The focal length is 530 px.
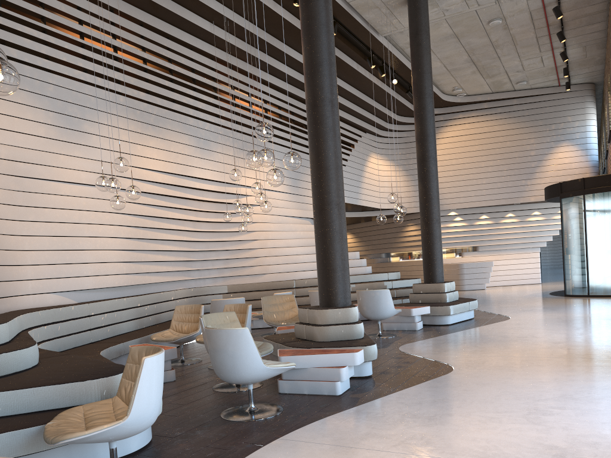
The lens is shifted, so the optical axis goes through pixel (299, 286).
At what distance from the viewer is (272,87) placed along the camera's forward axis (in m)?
11.8

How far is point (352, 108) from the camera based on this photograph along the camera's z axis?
14.5m

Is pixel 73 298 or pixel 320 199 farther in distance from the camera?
pixel 73 298

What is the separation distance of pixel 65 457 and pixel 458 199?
15895mm

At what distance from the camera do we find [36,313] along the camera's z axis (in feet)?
19.1

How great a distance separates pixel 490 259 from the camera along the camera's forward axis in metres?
18.3

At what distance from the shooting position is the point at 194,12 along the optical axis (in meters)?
8.89

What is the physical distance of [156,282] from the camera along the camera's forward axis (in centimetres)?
888

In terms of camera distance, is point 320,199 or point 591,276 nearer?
point 320,199

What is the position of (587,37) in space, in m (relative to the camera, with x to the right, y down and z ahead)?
(6.84, -5.91, 12.49)

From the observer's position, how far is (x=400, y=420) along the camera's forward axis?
12.9ft

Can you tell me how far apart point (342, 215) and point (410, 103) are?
11.6 meters

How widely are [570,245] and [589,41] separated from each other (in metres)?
5.01

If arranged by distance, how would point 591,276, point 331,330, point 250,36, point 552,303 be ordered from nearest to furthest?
1. point 331,330
2. point 250,36
3. point 552,303
4. point 591,276

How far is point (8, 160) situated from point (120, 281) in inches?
88.1

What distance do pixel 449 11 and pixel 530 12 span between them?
1.95 metres

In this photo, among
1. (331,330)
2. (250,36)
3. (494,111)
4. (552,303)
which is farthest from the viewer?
(494,111)

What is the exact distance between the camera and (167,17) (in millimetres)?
8620

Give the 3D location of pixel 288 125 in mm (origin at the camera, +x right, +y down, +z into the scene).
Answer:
(-256, -3776, 12380)

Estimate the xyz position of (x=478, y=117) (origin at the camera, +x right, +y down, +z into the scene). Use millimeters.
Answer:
(5736, -5376, 16815)

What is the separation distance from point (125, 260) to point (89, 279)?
0.80 m

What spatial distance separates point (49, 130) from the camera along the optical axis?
6.77 meters

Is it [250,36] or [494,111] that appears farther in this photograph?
[494,111]
